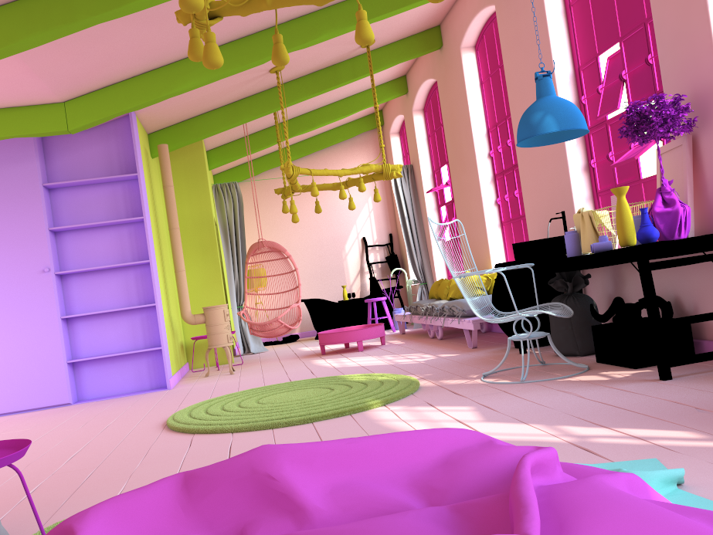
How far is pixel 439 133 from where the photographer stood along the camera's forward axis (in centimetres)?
1059

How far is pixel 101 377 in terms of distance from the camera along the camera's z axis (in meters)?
7.40

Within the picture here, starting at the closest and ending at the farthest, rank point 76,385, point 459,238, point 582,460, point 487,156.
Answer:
point 582,460 → point 76,385 → point 487,156 → point 459,238

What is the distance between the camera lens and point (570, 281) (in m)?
5.75

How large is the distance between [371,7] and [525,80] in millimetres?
1727

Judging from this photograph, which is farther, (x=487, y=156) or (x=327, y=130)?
(x=327, y=130)

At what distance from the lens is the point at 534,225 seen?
7148 mm

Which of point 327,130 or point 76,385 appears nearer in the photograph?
point 76,385

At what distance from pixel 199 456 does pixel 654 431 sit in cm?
232

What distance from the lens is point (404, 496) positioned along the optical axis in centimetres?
137

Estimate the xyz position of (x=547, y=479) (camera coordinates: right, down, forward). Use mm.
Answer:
(377, 419, 1351)

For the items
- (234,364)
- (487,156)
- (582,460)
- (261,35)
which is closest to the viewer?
(582,460)

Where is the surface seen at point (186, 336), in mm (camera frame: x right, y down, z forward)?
(-2358, 965, 9460)

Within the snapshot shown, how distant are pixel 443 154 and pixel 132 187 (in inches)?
194

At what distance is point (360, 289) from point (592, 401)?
9.51 meters

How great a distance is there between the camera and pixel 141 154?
7710 millimetres

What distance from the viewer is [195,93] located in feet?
25.7

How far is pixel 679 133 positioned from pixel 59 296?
19.8 ft

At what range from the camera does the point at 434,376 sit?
553 cm

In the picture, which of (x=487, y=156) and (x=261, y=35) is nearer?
(x=261, y=35)

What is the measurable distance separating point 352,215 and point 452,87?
4555 millimetres

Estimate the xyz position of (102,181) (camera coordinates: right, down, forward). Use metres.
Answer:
(-2.75, -0.93, 7.39)

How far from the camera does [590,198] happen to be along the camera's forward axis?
629 centimetres
